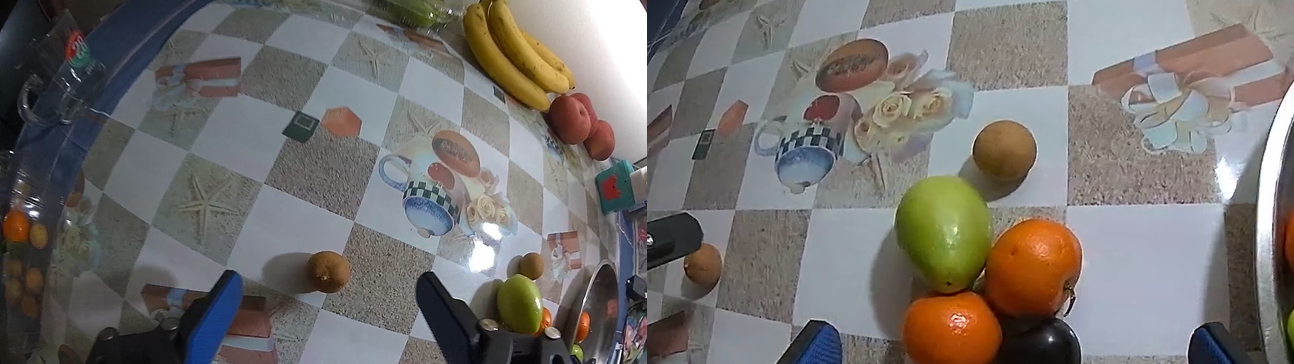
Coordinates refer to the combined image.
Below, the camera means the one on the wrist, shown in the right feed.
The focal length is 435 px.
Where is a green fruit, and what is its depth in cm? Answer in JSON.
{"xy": [945, 232], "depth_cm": 15.0}
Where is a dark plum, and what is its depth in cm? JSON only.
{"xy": [1040, 351], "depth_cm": 14.4}
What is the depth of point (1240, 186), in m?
0.169
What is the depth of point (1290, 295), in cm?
13.6
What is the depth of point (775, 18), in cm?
29.4
